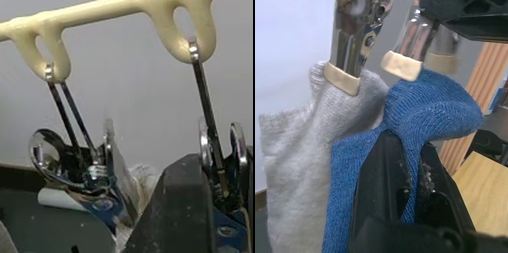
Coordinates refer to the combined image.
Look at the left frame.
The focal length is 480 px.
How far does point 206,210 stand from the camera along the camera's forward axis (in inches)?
2.94

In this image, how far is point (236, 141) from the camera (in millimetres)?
101

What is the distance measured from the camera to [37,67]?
6.57 inches

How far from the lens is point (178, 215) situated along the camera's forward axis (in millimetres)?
74

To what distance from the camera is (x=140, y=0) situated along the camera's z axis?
0.132 meters

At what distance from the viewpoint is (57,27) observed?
15.4 cm

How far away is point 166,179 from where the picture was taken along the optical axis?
8.5 cm
